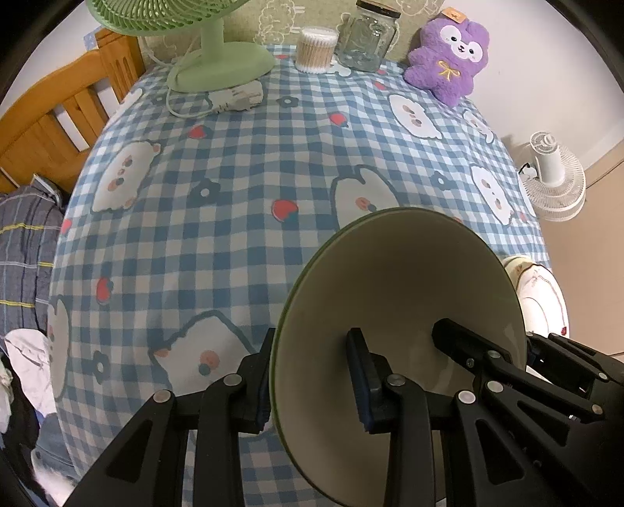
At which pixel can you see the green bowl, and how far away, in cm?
(398, 312), 12.4 cm

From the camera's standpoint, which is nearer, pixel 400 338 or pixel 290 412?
pixel 290 412

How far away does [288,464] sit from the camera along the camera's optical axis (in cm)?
14.3

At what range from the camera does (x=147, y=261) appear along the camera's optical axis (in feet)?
0.542

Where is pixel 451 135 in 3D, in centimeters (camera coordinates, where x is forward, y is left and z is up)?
(28.2, -21.2, 21.3)

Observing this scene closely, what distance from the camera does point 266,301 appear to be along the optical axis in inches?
6.87

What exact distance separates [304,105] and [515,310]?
296mm

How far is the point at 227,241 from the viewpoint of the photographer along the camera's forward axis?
182 mm

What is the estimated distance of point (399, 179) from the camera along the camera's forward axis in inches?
9.12

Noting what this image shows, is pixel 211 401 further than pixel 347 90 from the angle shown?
No

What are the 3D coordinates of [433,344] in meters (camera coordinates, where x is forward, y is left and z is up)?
(0.127, -0.071, -0.043)

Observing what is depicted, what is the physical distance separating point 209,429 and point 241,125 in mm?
271

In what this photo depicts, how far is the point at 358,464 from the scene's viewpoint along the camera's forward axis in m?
0.083

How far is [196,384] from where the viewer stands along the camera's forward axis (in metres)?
0.149

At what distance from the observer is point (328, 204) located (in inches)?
8.15

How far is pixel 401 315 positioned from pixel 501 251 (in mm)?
227

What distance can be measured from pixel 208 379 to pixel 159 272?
93 mm

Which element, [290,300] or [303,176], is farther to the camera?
[303,176]
